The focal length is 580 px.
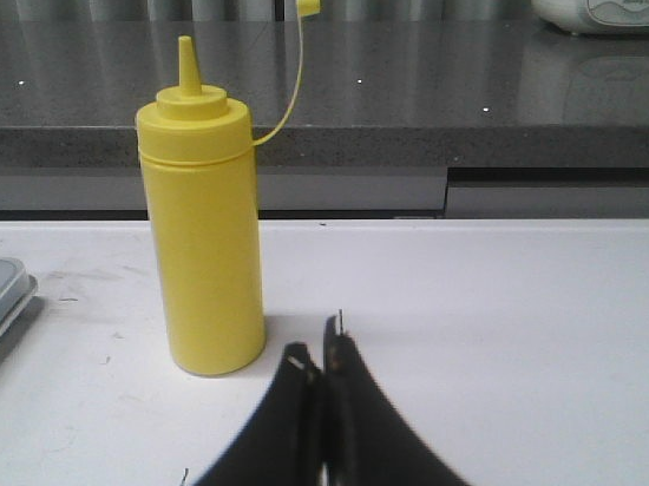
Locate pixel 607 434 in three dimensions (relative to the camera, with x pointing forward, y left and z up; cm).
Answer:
(32.8, -15.5, -10.5)

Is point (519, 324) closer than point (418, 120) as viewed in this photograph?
Yes

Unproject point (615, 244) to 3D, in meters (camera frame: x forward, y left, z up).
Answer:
(0.515, -0.252, -0.001)

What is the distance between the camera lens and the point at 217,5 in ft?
3.411

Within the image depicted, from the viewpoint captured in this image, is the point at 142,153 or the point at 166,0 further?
the point at 166,0

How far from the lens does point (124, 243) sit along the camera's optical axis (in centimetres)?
51.7

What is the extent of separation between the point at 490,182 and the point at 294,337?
0.862ft

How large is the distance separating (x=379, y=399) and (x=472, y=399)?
0.282m

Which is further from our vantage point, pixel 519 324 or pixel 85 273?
pixel 85 273

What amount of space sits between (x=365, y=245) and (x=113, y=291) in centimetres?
21.2

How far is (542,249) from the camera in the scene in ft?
1.671

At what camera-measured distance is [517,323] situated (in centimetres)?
41.7

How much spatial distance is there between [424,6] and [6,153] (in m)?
0.773

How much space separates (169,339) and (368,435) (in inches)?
12.35

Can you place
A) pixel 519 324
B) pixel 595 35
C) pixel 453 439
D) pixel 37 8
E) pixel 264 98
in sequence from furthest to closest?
pixel 37 8
pixel 595 35
pixel 264 98
pixel 519 324
pixel 453 439

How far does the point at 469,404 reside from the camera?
0.348 meters

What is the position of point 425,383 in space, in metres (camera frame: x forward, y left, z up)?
(0.363, -0.062, -0.087)

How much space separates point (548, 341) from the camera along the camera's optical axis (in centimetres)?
39.9

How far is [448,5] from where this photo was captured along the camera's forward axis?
1.059 meters

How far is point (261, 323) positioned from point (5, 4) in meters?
0.979

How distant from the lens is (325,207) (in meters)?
0.565

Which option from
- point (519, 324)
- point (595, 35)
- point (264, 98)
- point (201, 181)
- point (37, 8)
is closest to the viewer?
point (201, 181)

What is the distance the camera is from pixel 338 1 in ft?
3.442
